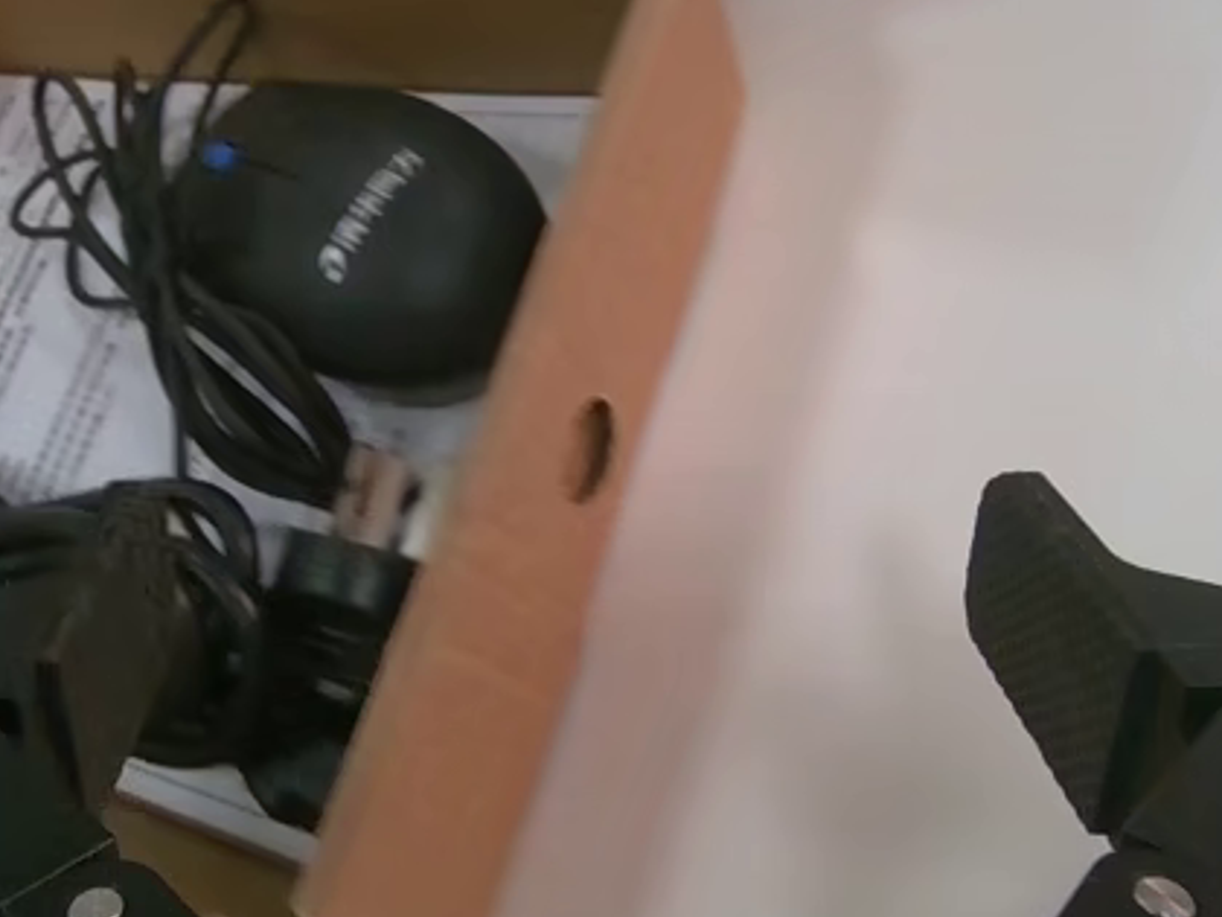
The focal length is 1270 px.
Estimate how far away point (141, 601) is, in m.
0.139
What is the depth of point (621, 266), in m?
0.225
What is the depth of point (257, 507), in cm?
27.5
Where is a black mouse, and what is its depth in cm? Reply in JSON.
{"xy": [362, 219], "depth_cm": 25.0}
